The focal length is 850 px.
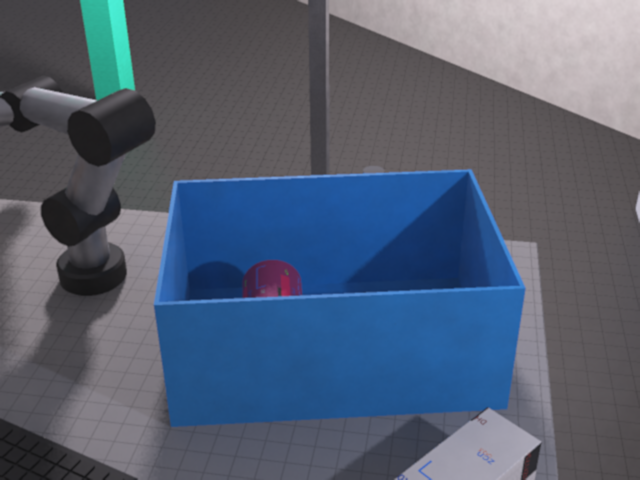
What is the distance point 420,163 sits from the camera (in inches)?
129.35

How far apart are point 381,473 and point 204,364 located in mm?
218

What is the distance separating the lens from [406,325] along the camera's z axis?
0.890 meters

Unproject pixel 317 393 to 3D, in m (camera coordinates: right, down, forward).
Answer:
(-0.003, 0.169, 0.933)

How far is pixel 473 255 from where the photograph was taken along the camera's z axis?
108.0cm

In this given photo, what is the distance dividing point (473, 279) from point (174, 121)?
2.728m

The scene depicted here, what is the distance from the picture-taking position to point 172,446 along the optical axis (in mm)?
921

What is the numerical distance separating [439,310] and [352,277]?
11.64 inches

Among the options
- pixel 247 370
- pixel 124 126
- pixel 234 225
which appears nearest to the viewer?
pixel 247 370

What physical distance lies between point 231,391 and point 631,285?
197.8 cm

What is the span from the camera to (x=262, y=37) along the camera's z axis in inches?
177.52

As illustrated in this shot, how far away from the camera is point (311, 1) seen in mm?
2570

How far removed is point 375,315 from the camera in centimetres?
88.0

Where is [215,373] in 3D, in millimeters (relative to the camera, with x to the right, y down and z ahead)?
(-112, 143, 908)

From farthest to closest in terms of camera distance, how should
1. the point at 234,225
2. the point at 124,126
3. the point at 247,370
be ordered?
1. the point at 234,225
2. the point at 124,126
3. the point at 247,370

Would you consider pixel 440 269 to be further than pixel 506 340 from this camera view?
Yes

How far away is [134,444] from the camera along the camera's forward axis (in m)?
0.924

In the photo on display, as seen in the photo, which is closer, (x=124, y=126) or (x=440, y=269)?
(x=124, y=126)

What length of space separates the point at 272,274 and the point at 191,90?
9.955 ft

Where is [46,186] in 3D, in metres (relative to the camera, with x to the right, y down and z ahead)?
(-1.017, -0.199, 3.155)

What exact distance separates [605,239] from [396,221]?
74.70 inches

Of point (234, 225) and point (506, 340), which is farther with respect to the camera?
point (234, 225)

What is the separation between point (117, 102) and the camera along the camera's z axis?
0.996 metres
